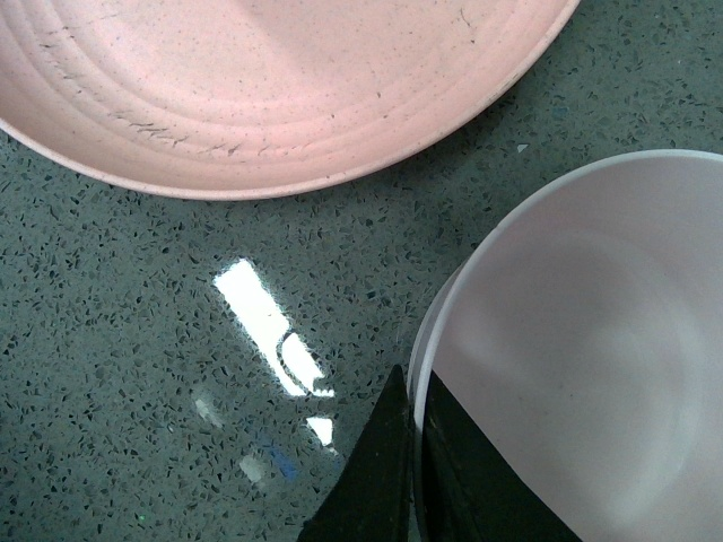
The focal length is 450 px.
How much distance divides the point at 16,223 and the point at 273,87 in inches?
4.10

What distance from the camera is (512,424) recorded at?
13.3cm

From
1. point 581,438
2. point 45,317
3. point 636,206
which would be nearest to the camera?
point 636,206

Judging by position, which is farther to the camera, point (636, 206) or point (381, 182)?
point (381, 182)

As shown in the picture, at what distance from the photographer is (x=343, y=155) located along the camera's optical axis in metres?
0.134

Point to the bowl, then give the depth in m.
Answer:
[586, 338], 0.136 m

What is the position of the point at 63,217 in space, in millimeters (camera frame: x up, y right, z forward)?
(21, -106, 158)

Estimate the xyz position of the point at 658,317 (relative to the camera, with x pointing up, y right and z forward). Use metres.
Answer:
(-0.012, 0.089, 0.134)

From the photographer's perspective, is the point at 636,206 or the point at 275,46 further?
the point at 275,46

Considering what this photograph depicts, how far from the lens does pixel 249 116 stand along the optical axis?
15.0 centimetres

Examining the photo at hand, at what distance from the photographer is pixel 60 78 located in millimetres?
150

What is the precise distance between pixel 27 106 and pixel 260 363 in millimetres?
108

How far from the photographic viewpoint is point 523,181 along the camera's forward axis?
0.149 meters

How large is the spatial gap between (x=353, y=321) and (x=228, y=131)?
0.075 m

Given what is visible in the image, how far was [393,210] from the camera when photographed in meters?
0.151

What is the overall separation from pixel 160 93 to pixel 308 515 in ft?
0.490

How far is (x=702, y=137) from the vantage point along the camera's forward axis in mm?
148

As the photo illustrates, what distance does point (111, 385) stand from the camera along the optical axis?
0.494 ft
